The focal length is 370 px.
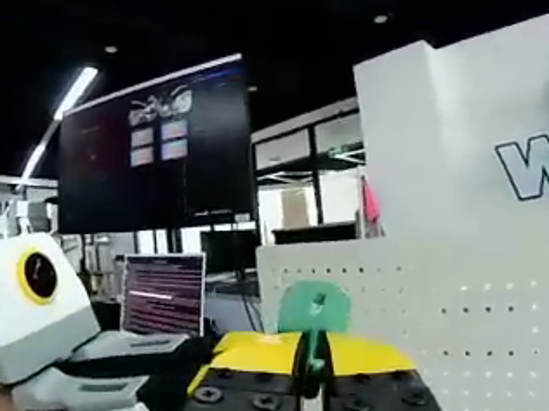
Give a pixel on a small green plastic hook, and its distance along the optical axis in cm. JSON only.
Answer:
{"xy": [315, 311], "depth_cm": 12.4}

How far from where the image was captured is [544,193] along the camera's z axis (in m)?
2.170

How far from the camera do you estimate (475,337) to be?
1.091ft

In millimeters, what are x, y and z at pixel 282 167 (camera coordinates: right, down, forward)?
(101, -492, 4739)

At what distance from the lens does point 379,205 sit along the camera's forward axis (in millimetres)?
2937

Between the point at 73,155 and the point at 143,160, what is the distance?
264mm

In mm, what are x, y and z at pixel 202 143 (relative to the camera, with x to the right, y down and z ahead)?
(-150, -127, 743)

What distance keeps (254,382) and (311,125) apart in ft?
14.704

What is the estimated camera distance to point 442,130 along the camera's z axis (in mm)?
2558

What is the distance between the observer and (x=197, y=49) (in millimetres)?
2854

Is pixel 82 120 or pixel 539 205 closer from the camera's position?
pixel 82 120

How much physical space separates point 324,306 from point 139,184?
2.468 feet

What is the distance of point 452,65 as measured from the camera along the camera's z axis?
2.673 meters

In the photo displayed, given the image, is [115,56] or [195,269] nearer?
[195,269]

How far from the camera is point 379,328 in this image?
419 mm

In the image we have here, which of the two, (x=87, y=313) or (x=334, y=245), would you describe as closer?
(x=87, y=313)

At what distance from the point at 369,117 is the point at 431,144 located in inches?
25.46

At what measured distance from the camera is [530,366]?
0.284 m
